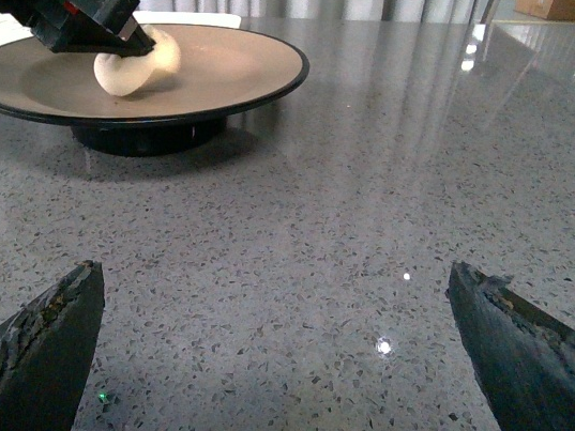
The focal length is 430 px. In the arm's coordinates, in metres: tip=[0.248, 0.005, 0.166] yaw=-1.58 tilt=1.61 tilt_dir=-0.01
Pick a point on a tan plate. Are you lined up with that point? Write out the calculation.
Tan plate: at (236, 70)
Where the gripper would land if lowered straight down: (263, 418)
Error right in the image ≈ -0.007 m
Error up in the image ≈ 0.256 m
Image right, in the arm's axes = (cos(yaw), sin(yaw)) = (cos(-1.58), sin(-1.58)) = (-0.009, -1.000)
Image up, in the arm's axes = (-sin(yaw), cos(yaw)) = (1.000, -0.009)
Move = error right × image right + error up × image up = -0.007 × (-0.009, -1.000) + 0.256 × (1.000, -0.009) = (0.256, 0.005) m
Goal = tip + move = (0.248, 0.005) + (0.256, 0.005) = (0.504, 0.010) m
Length of the move = √(0.256² + 0.005²) = 0.256 m
Lined up (within 0.02 m)? 0.256 ≥ 0.02, so no
